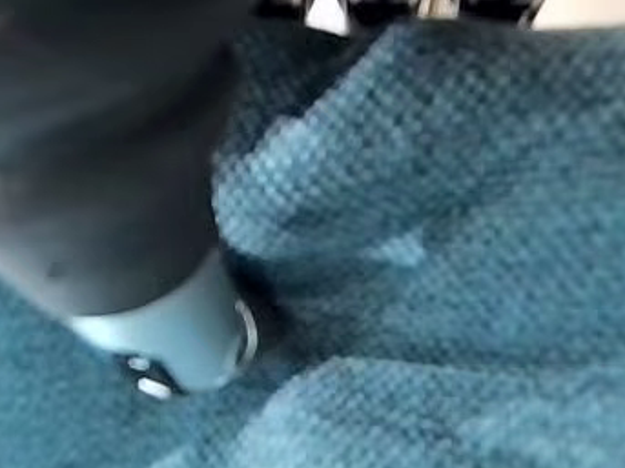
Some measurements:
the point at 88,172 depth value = 6.2 cm
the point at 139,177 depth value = 6.5 cm
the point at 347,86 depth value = 8.0 cm
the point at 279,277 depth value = 9.1 cm
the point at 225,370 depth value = 9.0 cm
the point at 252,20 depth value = 8.7 cm
